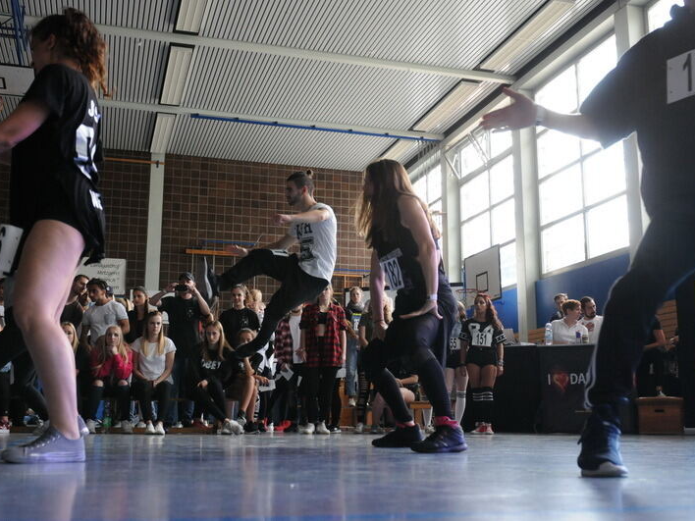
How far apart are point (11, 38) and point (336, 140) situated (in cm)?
719

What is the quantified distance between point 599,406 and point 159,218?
1551 cm

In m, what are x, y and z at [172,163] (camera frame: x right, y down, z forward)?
(-4.17, -2.31, 17.12)

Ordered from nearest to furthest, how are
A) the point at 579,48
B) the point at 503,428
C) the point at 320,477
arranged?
1. the point at 320,477
2. the point at 503,428
3. the point at 579,48

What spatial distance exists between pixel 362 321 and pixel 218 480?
6662 mm

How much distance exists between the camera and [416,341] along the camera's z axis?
336cm

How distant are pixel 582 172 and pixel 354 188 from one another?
752 centimetres

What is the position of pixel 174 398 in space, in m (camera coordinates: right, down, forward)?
(-1.81, 1.44, 7.52)

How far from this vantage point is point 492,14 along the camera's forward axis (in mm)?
11369

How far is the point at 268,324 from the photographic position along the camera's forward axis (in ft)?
15.0

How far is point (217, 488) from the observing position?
1.68 m

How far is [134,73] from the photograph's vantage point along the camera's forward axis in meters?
13.1

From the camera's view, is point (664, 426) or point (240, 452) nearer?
point (240, 452)

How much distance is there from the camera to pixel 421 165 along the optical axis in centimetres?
1759

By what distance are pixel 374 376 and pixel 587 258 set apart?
349 inches

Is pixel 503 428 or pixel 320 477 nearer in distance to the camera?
pixel 320 477

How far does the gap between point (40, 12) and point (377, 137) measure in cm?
763

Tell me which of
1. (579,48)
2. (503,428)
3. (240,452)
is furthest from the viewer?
(579,48)

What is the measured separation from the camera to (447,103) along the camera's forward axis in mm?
14348

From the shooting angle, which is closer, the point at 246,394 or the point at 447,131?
the point at 246,394

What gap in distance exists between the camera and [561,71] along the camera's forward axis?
12641mm

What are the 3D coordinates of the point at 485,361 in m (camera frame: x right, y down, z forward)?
(1.47, 1.08, 7.76)

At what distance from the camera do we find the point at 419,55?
1261cm
